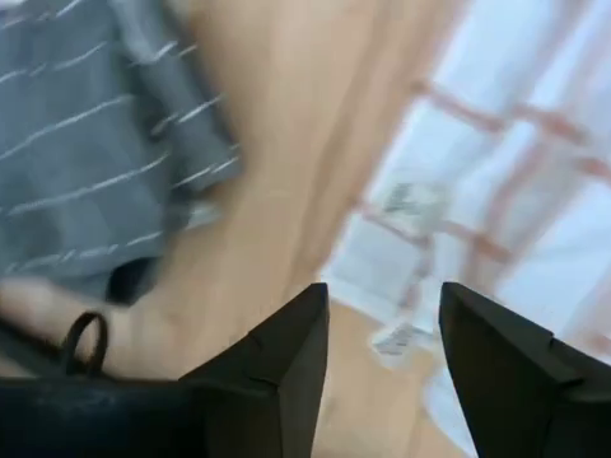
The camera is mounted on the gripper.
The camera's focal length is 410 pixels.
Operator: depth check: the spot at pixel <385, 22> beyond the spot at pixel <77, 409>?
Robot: Yes
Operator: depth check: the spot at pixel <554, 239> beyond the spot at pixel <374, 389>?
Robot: No
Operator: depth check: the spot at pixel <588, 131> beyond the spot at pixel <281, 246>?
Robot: No
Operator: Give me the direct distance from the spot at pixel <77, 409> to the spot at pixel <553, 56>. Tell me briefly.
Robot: Straight line: 0.219 metres.
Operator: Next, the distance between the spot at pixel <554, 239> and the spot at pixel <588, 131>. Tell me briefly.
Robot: ~0.052 metres
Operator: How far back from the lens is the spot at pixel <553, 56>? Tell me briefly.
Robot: Around 0.182 metres.
